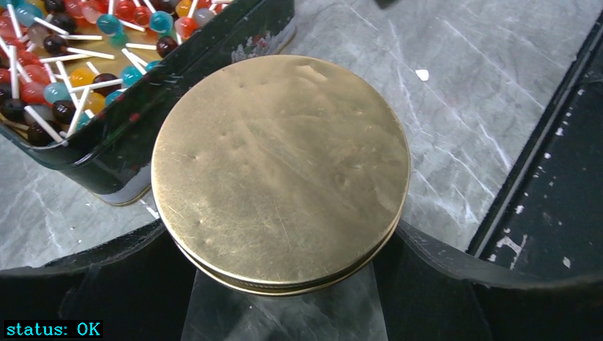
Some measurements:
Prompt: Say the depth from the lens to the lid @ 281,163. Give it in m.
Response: Roughly 0.092 metres

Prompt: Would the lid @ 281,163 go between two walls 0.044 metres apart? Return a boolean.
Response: False

